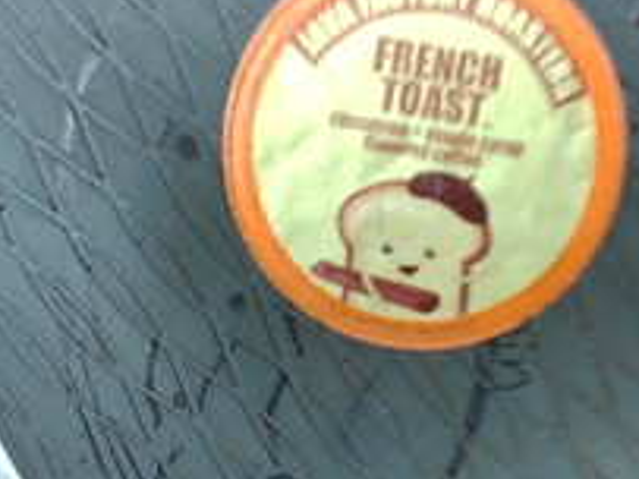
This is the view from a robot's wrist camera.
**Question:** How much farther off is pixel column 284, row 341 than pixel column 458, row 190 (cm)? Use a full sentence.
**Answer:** The additional distance from the camera to pixel column 284, row 341, beyond pixel column 458, row 190, is 6 cm.

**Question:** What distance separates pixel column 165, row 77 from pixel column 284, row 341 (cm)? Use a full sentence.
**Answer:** As the crow flies, pixel column 165, row 77 to pixel column 284, row 341 is 5 cm.

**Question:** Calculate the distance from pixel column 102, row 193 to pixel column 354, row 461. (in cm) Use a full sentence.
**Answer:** The real-world distance between pixel column 102, row 193 and pixel column 354, row 461 is approximately 7 cm.

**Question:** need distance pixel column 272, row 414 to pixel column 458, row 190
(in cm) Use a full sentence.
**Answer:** distance from pixel column 272, row 414 to pixel column 458, row 190 is roughly 7 cm

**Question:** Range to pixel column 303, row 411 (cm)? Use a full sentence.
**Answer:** Relative to the camera, pixel column 303, row 411 sits at a depth of 18 cm.

